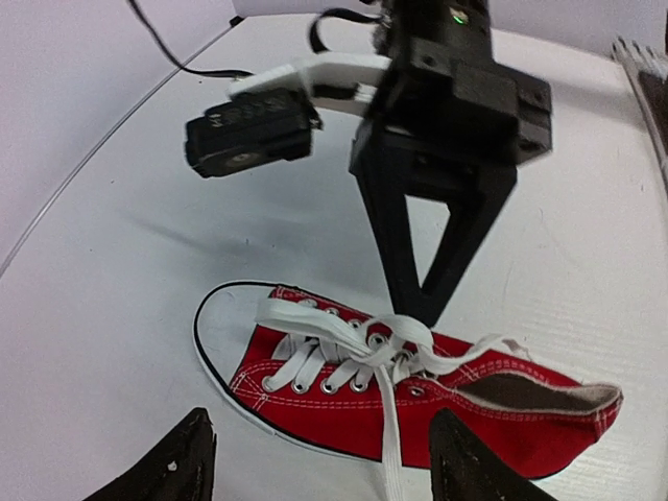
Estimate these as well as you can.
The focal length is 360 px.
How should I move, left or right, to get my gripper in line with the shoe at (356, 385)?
Right, I think.
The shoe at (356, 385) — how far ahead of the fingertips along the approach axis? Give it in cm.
It's 6.7 cm.
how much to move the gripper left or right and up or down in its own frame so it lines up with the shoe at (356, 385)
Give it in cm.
Shift 1.6 cm right and 5.8 cm down.
